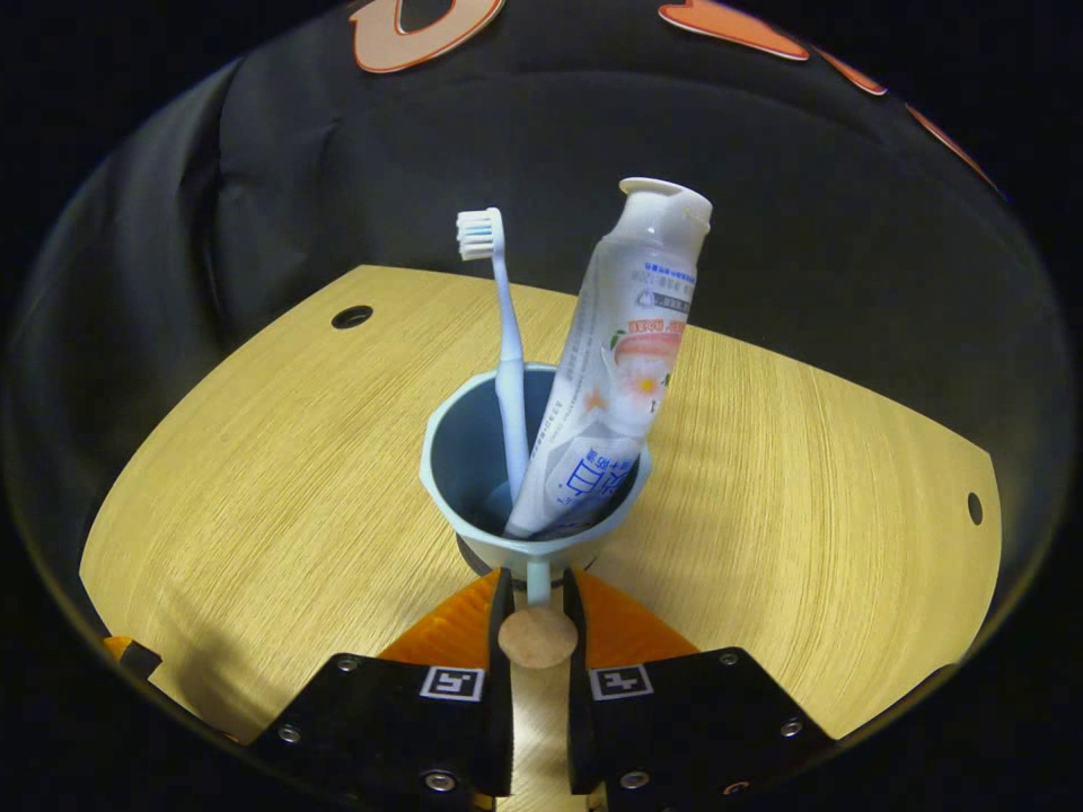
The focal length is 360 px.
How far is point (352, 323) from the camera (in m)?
0.394
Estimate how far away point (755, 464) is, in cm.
24.0
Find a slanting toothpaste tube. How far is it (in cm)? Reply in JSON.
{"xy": [631, 317], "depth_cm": 9.5}
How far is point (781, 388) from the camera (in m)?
0.295
